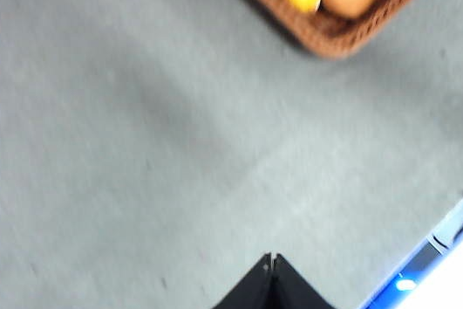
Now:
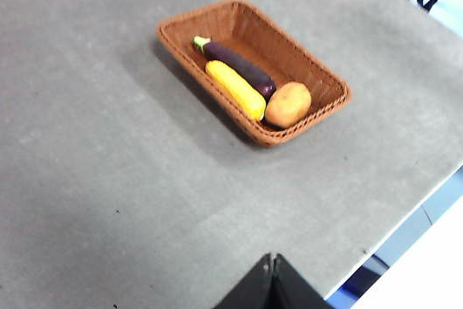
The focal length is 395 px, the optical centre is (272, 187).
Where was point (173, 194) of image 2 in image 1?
[211, 134]
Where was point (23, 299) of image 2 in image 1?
[63, 283]
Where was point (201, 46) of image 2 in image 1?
out of view
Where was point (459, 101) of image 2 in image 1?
out of view
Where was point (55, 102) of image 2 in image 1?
[44, 13]
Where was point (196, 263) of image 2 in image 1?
[249, 225]
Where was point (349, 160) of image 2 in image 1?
[447, 55]
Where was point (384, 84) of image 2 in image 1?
out of view
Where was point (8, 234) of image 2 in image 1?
[29, 206]
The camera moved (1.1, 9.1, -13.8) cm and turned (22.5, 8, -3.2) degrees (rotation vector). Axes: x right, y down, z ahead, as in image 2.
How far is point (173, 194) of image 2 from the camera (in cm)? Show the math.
Same point in image 1: (211, 134)
Lens distortion: small
Without the rotation = (211, 134) rotated by (-22.5, -8, 3.2) degrees = (149, 288)
Parallax in y = 288 - 194 = 94 px
Pixels from centre = 288 - 187 = 101 px
Depth = (focal length * move down - pixels from centre * move ahead) / parallax = (395 * 9.1 - 101 * (-13.8)) / 94 = (3594.5 - (-1393.8)) / 94 = 4988.3 / 94 = 53.1 cm
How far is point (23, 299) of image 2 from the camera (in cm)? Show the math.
Same point in image 1: (63, 283)
Lens distortion: small
Without the rotation = (63, 283) rotated by (-22.5, -8, 3.2) degrees = (-82, 479)
Parallax in y = 479 - 299 = 180 px
Pixels from centre = 479 - 187 = 292 px
Depth = (focal length * move down - pixels from centre * move ahead) / parallax = (395 * 9.1 - 292 * (-13.8)) / 180 = (3594.5 - (-4029.6)) / 180 = 7624.1 / 180 = 42.4 cm
